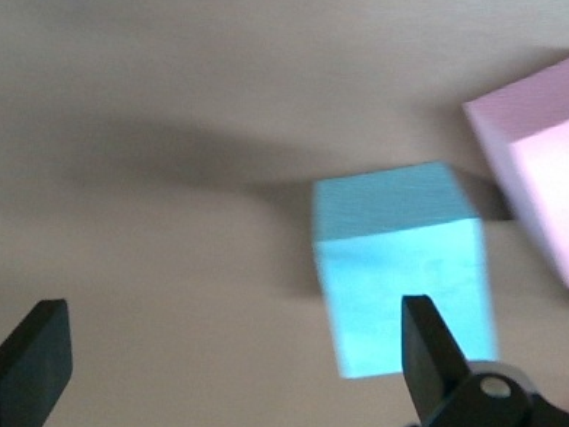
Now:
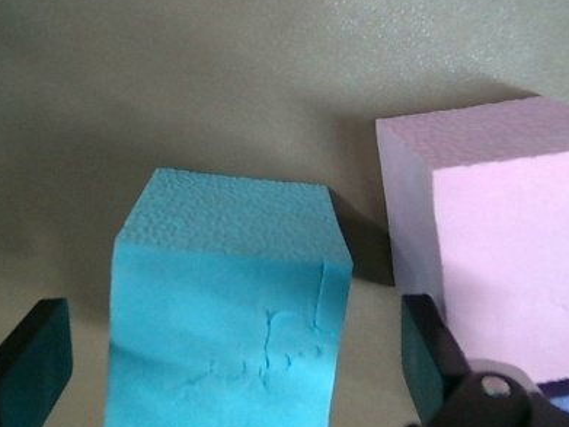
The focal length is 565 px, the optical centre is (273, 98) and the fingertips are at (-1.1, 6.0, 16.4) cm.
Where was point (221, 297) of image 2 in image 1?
[394, 259]
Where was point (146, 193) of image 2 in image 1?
[320, 203]
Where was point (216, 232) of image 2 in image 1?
[377, 218]
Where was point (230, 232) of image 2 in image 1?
[387, 216]
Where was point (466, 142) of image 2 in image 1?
[534, 111]
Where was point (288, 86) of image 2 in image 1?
[392, 96]
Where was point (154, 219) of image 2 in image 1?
[334, 222]
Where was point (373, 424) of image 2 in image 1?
[526, 322]
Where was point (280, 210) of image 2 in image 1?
[414, 190]
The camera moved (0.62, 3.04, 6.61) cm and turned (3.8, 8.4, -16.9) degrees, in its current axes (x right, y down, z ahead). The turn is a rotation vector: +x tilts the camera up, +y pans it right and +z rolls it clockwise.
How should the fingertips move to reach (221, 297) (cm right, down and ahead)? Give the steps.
Match in image 1: (394, 259)
Lens distortion: small
With the camera's turn undone = (394, 259) rotated by (-3.8, -8.4, 16.9) degrees = (255, 314)
Parallax in x = 255 - 221 = 34 px
Pixels from centre = 255 - 273 = -18 px
Depth = (focal length * move right - pixels from centre * move ahead) / parallax = (565 * 0.62 - (-18) * 6.61) / 34 = (350.3 - (-118.98)) / 34 = 469.28 / 34 = 13.8 cm
Right of the camera = (x - centre x) * depth / focal length = (221 - 273) * 13.8 / 565 = -1.3 cm
Down from the camera = (y - centre y) * depth / focal length = (297 - 98) * 13.8 / 565 = 4.9 cm
From the fingertips = (right, down, depth) - fingertips = (-1.3, 4.9, 13.8) - (-1.1, 6.0, 16.4) = (-0.2, -1.1, -2.6) cm
Is that point where the fingertips would close? maybe
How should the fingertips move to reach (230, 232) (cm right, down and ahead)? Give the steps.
Match in image 1: (387, 216)
Lens distortion: small
With the camera's turn undone = (387, 216) rotated by (-3.8, -8.4, 16.9) degrees = (260, 270)
Parallax in y = 270 - 232 = 38 px
Pixels from centre = 270 - 98 = 172 px
Depth = (focal length * move down - pixels from centre * move ahead) / parallax = (565 * 3.04 - 172 * 6.61) / 38 = (1717.6 - 1136.92) / 38 = 580.68 / 38 = 15.3 cm
Right of the camera = (x - centre x) * depth / focal length = (230 - 273) * 15.3 / 565 = -1.2 cm
Down from the camera = (y - centre y) * depth / focal length = (232 - 98) * 15.3 / 565 = 3.6 cm
From the fingertips = (right, down, depth) - fingertips = (-1.2, 3.6, 15.3) - (-1.1, 6.0, 16.4) = (-0.1, -2.4, -1.1) cm
Is that point where the fingertips would close? no
